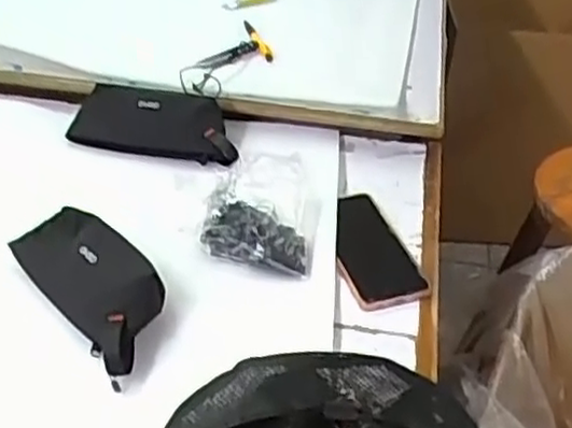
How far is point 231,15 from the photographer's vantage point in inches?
44.89

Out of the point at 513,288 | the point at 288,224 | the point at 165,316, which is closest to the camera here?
the point at 165,316

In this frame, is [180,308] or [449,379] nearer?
[180,308]

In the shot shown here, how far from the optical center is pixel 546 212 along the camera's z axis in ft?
3.80

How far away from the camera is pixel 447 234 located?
6.423 feet

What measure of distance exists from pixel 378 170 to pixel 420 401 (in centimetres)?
35.3

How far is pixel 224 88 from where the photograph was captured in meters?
0.95

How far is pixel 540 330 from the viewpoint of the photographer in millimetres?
1058

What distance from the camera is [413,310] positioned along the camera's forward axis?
0.75m

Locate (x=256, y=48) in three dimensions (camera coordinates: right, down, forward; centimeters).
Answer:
(-3.8, -21.4, 100.4)

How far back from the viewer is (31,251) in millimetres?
757

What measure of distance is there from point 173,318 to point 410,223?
283 mm

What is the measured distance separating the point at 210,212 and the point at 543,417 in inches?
20.18

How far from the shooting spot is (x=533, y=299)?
1050mm

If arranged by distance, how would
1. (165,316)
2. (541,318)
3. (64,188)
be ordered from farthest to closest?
(541,318) > (64,188) > (165,316)

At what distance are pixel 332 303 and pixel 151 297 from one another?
177 millimetres

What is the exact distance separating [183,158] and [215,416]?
416 millimetres

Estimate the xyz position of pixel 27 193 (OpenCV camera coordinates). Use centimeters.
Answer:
(-30.9, -2.5, 92.0)

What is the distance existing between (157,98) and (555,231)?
636 millimetres

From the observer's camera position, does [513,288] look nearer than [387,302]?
No

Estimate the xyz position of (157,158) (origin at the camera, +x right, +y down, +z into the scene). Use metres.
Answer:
(-0.147, -0.064, 0.887)

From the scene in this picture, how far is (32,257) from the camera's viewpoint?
29.63 inches
